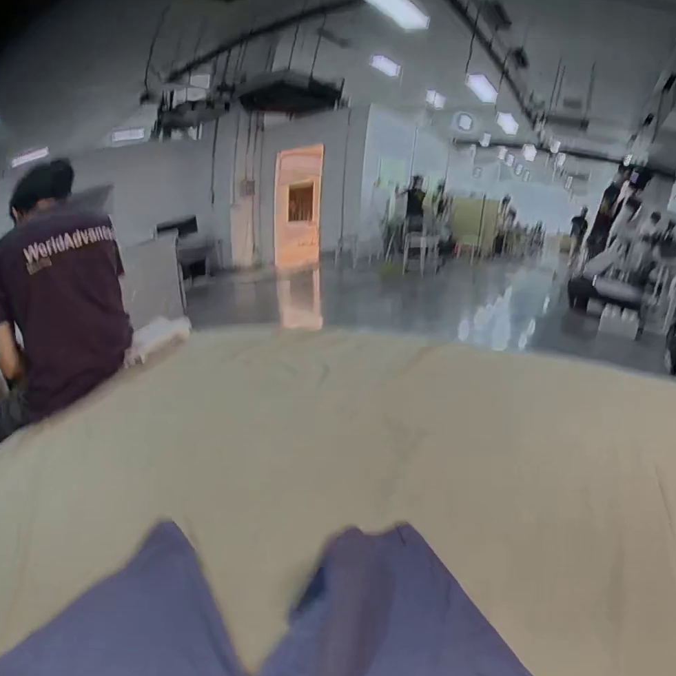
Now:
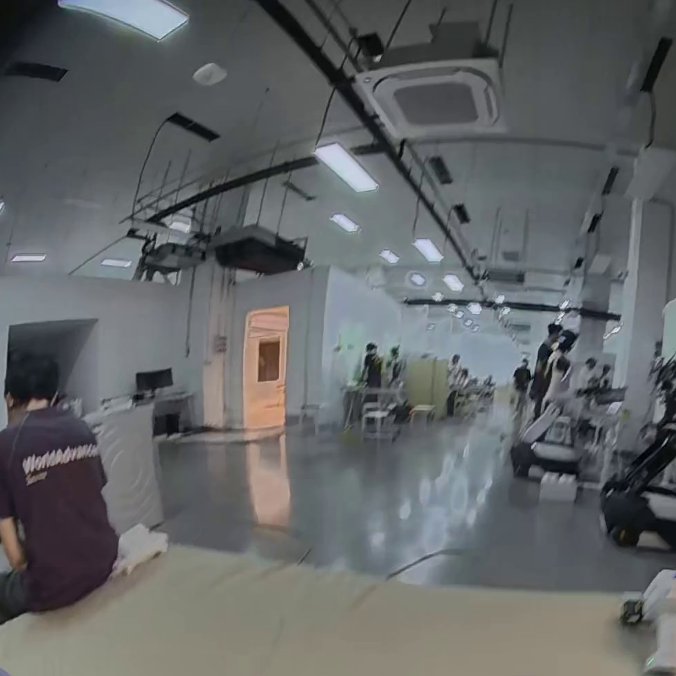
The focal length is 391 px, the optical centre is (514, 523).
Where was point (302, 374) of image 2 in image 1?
[338, 209]
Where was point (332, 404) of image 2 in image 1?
[371, 237]
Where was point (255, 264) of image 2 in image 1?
[286, 107]
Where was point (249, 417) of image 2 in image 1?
[280, 255]
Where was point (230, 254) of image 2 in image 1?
[257, 100]
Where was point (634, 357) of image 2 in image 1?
out of view
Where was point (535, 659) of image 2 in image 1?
[651, 426]
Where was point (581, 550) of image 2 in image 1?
hidden
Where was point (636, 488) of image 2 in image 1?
out of view
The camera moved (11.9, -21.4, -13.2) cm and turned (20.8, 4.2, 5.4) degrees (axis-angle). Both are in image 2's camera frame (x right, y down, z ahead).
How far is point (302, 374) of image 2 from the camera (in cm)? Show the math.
In image 1: (338, 209)
Lens distortion: too large to triangulate
Depth ≈ 591.1 cm
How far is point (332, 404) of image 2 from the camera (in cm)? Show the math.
In image 1: (371, 237)
Lens distortion: too large to triangulate
Depth ≈ 620.8 cm
